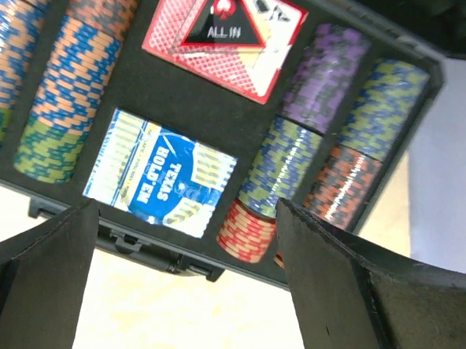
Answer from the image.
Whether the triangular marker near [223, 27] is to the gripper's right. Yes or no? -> Yes
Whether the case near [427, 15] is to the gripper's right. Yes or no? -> Yes
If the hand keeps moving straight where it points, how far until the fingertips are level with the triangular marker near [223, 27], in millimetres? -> 127 mm
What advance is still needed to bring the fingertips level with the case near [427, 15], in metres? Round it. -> 0.15 m
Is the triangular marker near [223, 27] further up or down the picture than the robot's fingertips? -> Up
